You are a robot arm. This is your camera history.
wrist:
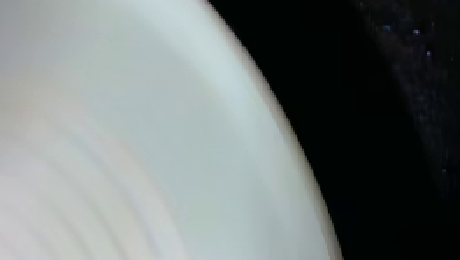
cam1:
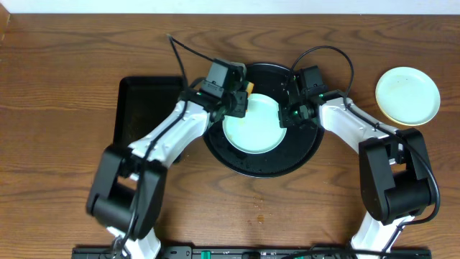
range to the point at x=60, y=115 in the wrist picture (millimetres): 121
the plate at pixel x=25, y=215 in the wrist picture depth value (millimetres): 127
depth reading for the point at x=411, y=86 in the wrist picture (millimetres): 91
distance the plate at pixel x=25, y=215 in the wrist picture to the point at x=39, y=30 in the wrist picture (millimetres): 37
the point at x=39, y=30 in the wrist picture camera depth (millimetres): 122
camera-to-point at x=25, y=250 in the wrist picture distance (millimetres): 128
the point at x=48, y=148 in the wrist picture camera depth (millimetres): 123
